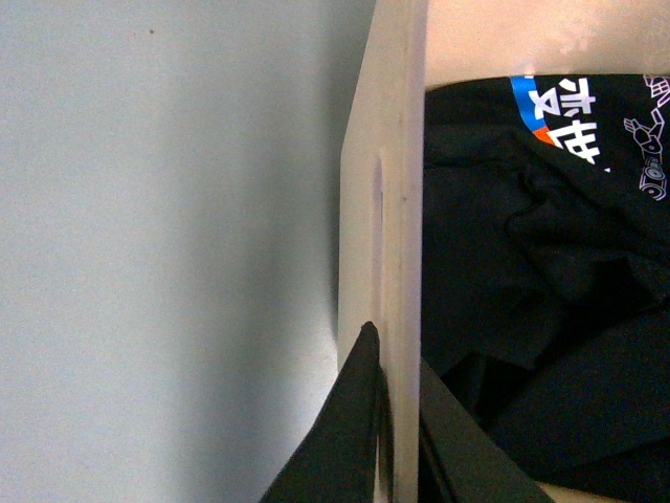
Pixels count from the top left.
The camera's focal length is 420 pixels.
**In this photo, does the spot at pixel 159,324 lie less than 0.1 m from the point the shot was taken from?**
no

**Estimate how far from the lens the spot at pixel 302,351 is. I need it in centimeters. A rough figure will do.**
Approximately 28 cm.

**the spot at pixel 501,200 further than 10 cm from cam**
yes

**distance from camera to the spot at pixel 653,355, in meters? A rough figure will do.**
Estimated at 0.20 m.

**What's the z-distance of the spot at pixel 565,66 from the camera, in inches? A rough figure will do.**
About 9 in from the camera.

